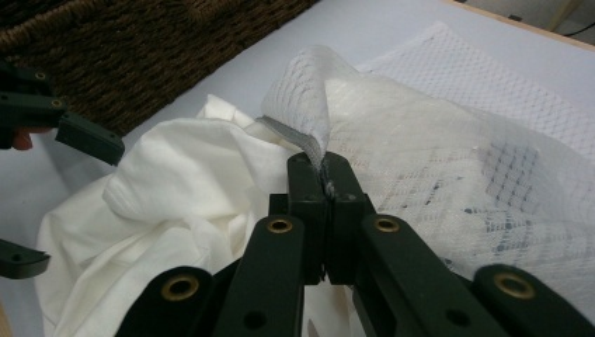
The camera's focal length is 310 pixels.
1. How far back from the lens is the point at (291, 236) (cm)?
About 6.9 cm.
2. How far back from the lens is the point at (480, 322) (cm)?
About 4.7 cm.
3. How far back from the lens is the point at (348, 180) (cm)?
About 9.0 cm.
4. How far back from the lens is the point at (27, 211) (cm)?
About 27.3 cm.
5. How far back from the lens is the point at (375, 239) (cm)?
About 6.8 cm.
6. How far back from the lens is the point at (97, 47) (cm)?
About 24.0 cm.
